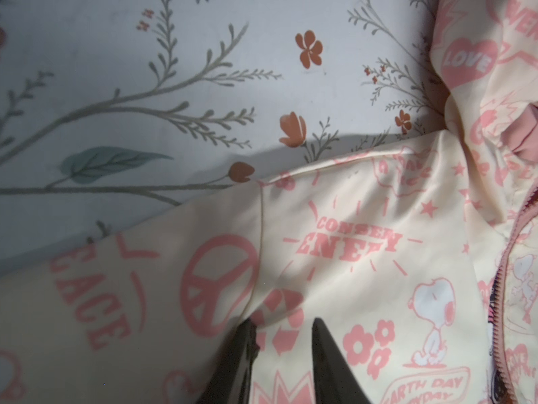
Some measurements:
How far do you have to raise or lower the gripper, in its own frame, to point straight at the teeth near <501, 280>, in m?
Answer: 0.044 metres down
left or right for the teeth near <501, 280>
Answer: right
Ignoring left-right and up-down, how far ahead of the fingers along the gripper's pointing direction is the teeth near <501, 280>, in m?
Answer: approx. 0.070 metres
